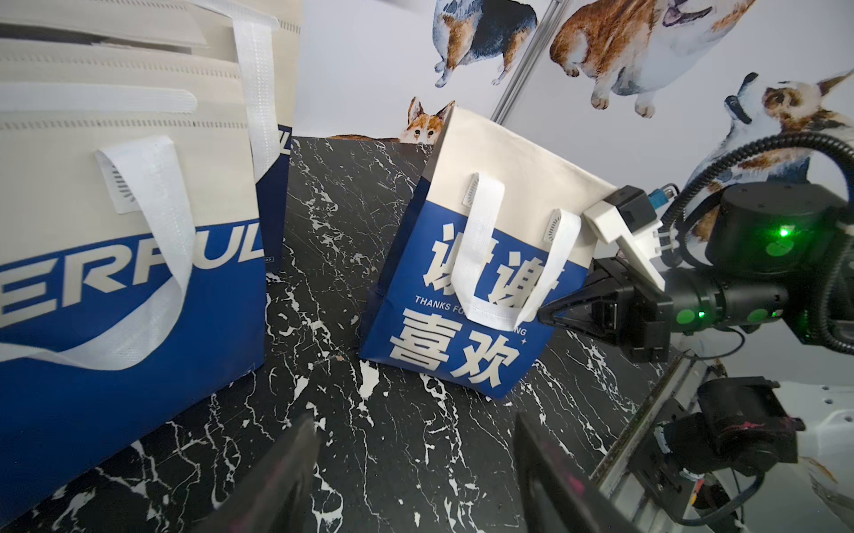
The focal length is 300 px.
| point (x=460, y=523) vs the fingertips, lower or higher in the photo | Lower |
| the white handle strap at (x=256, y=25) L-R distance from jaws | 4.5in to the left |
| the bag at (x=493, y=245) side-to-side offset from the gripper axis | 2.7in to the right |
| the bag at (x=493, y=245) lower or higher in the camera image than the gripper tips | Higher |
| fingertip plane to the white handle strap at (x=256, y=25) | 7.6in |
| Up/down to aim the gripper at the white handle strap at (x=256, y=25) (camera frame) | Up |
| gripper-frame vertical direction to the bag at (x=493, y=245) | Down |
